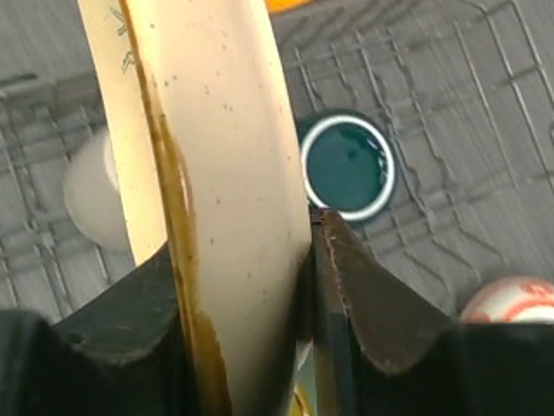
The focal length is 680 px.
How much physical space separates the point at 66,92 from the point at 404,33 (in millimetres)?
291

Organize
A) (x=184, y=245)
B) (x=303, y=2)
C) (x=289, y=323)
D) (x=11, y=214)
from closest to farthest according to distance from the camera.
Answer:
(x=184, y=245) < (x=289, y=323) < (x=11, y=214) < (x=303, y=2)

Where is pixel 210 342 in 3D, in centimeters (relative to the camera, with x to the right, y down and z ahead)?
(-0.9, 1.8, 9.5)

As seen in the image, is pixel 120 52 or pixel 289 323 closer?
pixel 289 323

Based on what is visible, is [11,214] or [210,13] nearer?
[210,13]

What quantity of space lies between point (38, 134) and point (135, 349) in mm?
438

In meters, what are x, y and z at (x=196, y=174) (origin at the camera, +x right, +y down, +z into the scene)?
(-0.011, -0.005, 0.091)

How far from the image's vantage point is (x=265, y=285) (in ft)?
0.35

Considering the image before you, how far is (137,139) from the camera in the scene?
9.14 inches

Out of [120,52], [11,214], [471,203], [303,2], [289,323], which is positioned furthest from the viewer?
[471,203]

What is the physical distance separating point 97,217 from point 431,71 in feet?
1.06

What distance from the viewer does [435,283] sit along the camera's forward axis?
567 millimetres

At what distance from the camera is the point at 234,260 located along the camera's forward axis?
0.10 m

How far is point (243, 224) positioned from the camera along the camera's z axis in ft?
0.33

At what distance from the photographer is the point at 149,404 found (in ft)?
0.23

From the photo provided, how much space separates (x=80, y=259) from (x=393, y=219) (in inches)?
9.76

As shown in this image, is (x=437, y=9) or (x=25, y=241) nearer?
(x=25, y=241)

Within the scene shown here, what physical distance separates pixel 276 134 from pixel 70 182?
0.37 m

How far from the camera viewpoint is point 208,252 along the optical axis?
93mm

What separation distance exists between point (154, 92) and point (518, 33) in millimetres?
609

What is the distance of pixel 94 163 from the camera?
1.255ft

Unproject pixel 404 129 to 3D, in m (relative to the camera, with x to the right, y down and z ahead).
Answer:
(0.108, -0.067, 0.572)

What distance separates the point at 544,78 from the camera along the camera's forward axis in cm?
62.1
